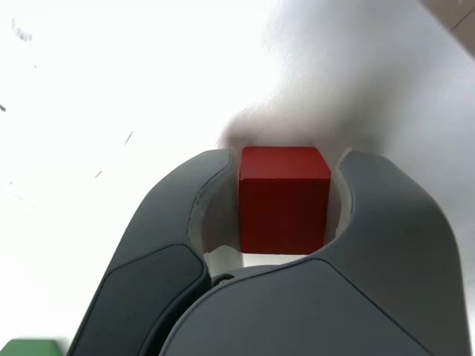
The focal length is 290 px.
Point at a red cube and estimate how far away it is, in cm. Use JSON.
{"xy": [283, 196], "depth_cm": 11.6}
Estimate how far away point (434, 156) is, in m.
0.15
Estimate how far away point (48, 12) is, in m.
0.13
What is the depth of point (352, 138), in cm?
14.7
